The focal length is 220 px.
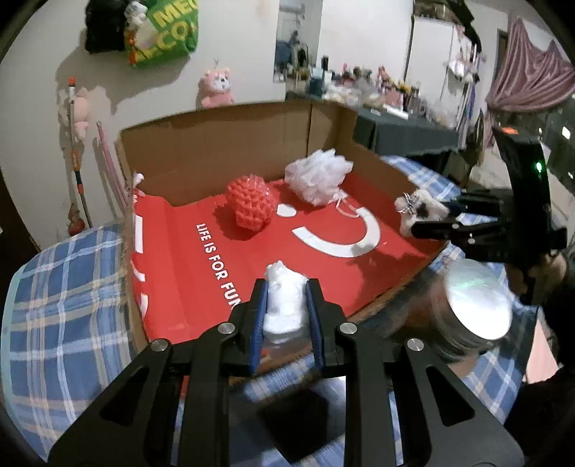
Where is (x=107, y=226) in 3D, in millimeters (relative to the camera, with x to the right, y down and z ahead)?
(-274, -4, 262)

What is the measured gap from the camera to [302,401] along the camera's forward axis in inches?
5.47

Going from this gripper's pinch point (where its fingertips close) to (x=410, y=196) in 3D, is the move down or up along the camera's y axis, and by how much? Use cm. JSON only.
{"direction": "up", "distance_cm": 7.0}

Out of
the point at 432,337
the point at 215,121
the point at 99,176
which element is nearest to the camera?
the point at 432,337

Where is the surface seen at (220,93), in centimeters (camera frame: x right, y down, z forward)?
(-31.3, -65.8, 89.5)

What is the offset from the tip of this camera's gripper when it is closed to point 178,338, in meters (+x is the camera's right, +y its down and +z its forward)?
(-0.088, 0.054, 0.020)

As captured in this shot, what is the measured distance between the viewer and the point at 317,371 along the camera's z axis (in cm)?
16.0

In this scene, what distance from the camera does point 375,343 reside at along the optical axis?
6.7 centimetres

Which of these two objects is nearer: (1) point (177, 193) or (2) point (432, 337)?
(2) point (432, 337)

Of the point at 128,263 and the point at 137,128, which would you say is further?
the point at 137,128

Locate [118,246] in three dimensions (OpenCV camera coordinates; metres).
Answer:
(-0.228, 0.023, 0.239)

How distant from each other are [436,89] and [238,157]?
1.943 meters

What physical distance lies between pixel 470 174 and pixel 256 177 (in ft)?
8.216

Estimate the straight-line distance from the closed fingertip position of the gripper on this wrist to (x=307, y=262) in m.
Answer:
0.120

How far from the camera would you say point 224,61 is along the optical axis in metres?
0.857

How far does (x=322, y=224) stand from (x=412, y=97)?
4.633 feet

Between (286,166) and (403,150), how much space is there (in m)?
0.852

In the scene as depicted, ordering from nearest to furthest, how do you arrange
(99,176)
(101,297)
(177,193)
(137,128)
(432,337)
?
(432,337) < (101,297) < (137,128) < (177,193) < (99,176)

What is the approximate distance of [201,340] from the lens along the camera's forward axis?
0.070 metres

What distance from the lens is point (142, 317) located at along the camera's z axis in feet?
0.415

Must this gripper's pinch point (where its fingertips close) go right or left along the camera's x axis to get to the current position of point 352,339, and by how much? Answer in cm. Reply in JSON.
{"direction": "right", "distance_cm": 2.4}

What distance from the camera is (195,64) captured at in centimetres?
79.3

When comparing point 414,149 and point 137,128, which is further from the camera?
point 414,149

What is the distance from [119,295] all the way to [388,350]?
0.254 meters

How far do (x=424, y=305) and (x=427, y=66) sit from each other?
212.9 cm

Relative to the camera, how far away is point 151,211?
0.245 meters

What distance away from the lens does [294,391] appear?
0.477ft
